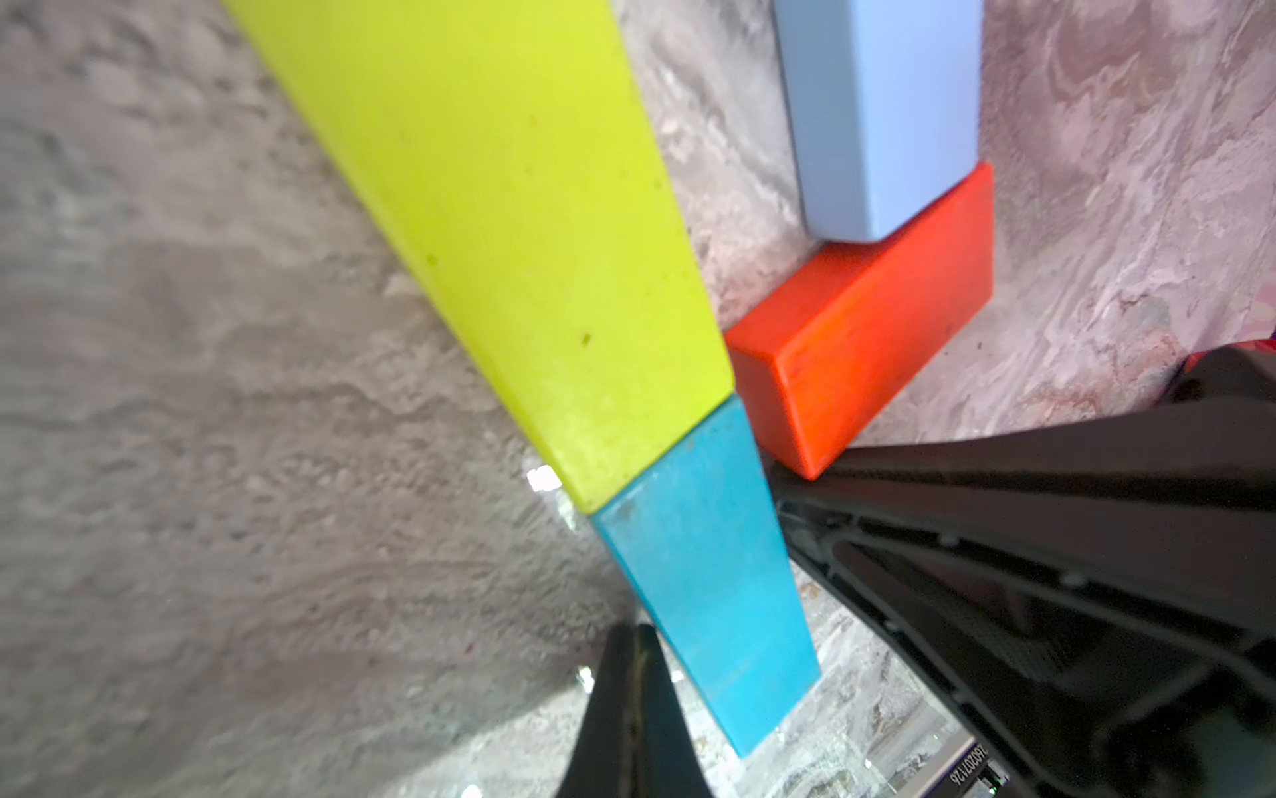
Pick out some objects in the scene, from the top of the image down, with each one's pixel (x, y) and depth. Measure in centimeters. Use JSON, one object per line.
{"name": "light blue block", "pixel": [883, 96], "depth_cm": 6.5}
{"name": "yellow block", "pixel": [506, 151], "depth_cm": 4.4}
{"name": "red block", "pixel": [828, 349], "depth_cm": 7.6}
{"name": "light blue block", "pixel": [697, 536], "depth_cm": 7.5}

